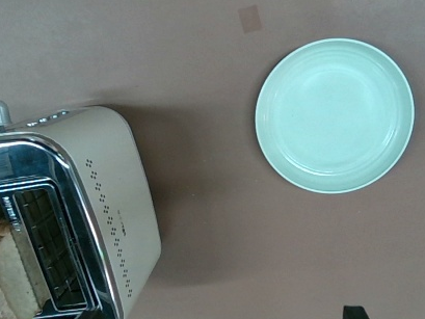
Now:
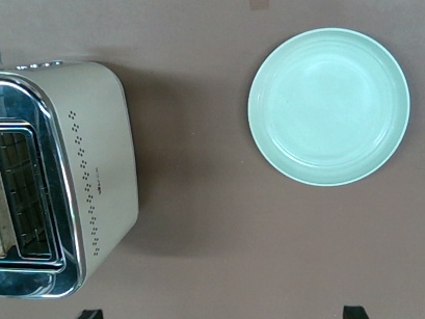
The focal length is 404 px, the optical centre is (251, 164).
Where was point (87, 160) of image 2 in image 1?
[109, 204]
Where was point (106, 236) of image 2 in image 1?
[136, 275]
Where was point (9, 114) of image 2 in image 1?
[29, 173]
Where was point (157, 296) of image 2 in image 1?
out of view
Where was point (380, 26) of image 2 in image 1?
[373, 30]
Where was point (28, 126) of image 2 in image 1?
[49, 181]
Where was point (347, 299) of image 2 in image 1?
[379, 300]
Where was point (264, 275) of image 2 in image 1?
[294, 289]
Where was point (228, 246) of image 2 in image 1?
[254, 266]
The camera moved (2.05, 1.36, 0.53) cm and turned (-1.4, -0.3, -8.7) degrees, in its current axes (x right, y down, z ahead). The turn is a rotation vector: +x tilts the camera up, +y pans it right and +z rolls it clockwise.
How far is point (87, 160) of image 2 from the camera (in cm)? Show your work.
Same point in image 1: (109, 204)
Lens distortion: small
Without the rotation = (109, 204) rotated by (1.4, 0.3, 8.7) degrees = (108, 172)
Parallax in x = 108 - 87 = 21 px
Pixels from centre = 108 - 251 = -143 px
Depth = (focal length * move right - pixels from centre * move ahead) / parallax = (404 * 2.05 - (-143) * 0.53) / 21 = (828.2 - (-75.79)) / 21 = 903.99 / 21 = 43.0 cm
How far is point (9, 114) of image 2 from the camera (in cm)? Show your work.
Same point in image 1: (29, 173)
Lens distortion: small
Without the rotation = (29, 173) rotated by (1.4, 0.3, 8.7) degrees = (34, 130)
Parallax in x = 34 - 9 = 25 px
Pixels from centre = 34 - 251 = -217 px
Depth = (focal length * move right - pixels from centre * move ahead) / parallax = (404 * 2.05 - (-217) * 0.53) / 25 = (828.2 - (-115.01)) / 25 = 943.21 / 25 = 37.7 cm
